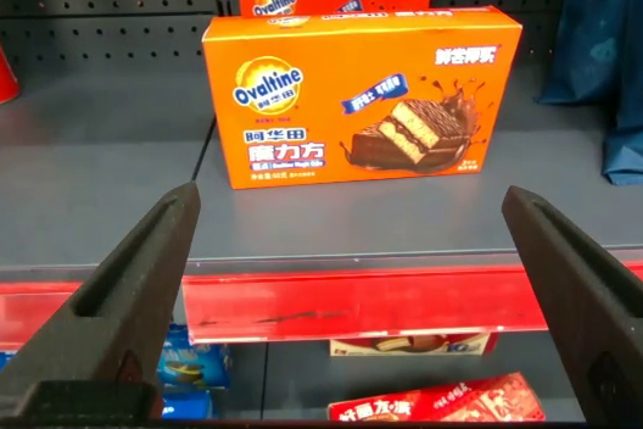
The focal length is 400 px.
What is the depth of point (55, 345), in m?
0.07
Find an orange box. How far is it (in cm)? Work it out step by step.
Position in the image: (352, 94)
Opposite edges: (214, 104), (504, 89)
Size in pixels = √((504 - 214)² + (104 - 89)²) = 290 px
Physical size ≈ 17.6 cm
Distance from the camera = focal length × physical size / size in pixels = 400 × 17.6 / 290 = 24.3 cm
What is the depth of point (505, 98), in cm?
38.1
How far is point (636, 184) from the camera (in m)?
0.27
